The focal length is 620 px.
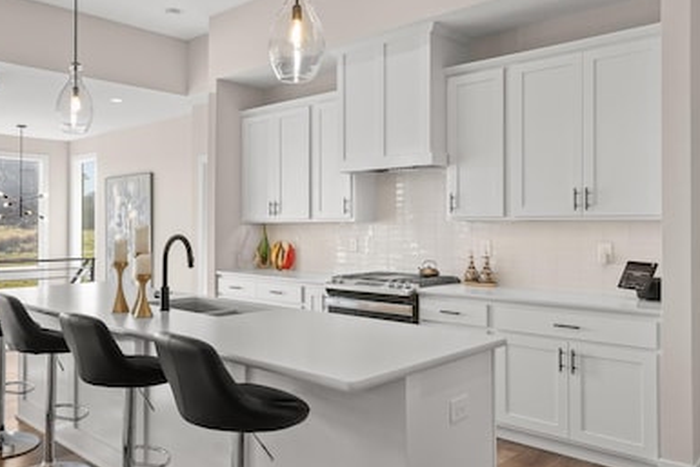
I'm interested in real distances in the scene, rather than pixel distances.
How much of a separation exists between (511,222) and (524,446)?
143 centimetres

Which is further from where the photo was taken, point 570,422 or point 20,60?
point 20,60

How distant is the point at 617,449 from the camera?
3498 millimetres

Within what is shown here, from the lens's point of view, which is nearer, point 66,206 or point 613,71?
point 613,71

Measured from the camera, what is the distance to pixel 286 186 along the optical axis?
5368mm

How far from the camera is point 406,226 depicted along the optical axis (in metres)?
4.96

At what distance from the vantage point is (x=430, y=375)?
2104 millimetres

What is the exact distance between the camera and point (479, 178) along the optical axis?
4.25 meters

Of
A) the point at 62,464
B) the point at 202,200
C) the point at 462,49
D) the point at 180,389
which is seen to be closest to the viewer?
the point at 180,389

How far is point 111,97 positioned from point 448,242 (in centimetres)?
376

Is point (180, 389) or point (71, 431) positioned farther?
point (71, 431)

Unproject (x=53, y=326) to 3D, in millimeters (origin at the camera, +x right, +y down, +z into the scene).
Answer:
(-1660, 521, 3320)

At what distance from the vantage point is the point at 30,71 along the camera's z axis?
5031 millimetres

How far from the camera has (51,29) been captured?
505 cm

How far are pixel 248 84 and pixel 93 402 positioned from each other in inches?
135

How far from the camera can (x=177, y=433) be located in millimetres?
2729

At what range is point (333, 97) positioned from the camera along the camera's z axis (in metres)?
5.02

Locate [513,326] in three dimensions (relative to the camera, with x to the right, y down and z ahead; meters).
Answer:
(0.93, 0.54, 3.81)

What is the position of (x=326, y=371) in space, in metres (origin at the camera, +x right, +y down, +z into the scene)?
(-0.07, 0.40, 1.84)

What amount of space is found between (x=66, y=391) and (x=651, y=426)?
312 centimetres

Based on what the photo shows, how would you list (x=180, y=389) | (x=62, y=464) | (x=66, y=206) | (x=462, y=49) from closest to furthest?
(x=180, y=389)
(x=62, y=464)
(x=462, y=49)
(x=66, y=206)

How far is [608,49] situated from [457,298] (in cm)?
166

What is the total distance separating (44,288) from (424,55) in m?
2.92
